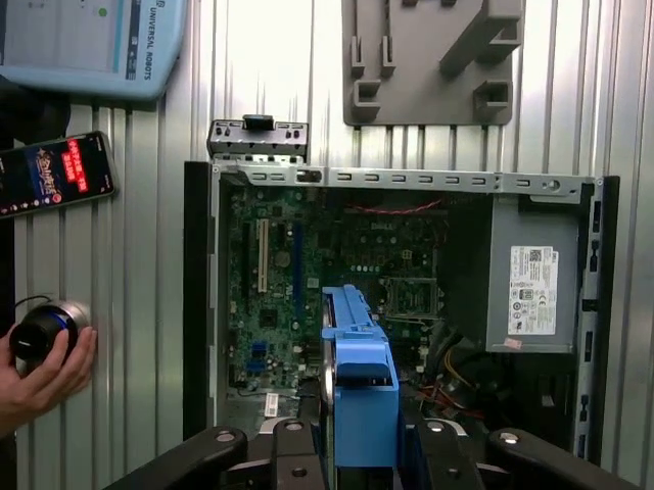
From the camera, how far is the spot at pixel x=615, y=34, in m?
0.500 m
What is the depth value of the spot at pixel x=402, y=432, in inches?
4.8 in
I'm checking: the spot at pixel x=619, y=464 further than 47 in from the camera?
no
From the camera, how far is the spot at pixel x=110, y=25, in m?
0.448 m
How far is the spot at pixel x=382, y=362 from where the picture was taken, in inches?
5.2 in
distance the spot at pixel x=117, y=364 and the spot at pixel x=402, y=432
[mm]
480 mm
